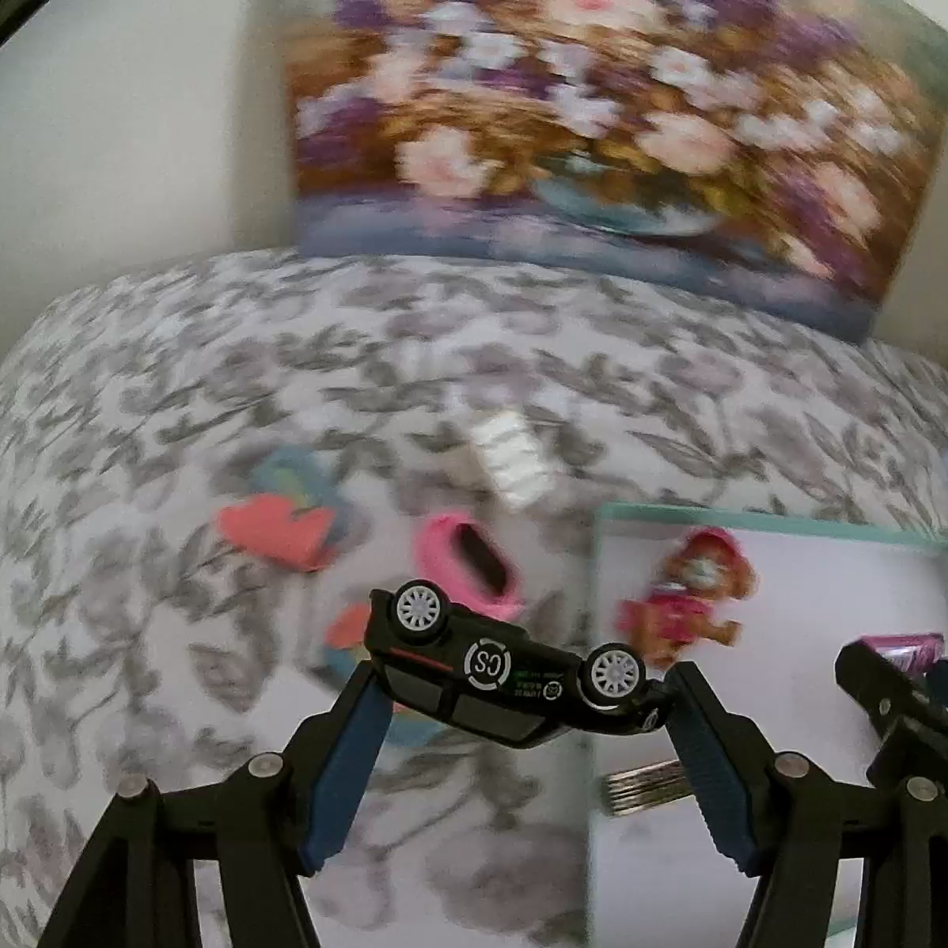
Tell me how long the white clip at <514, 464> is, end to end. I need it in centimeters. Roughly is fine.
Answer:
Around 5 cm long.
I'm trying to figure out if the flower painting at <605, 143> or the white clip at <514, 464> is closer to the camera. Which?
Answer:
That would be the white clip.
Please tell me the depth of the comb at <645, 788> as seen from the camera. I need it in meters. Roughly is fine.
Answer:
The comb at <645, 788> sits about 0.19 m away.
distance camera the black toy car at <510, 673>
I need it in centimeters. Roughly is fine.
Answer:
The depth is 9 cm.
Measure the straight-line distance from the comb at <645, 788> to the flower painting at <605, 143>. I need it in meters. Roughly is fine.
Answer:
Looks like 0.45 m.
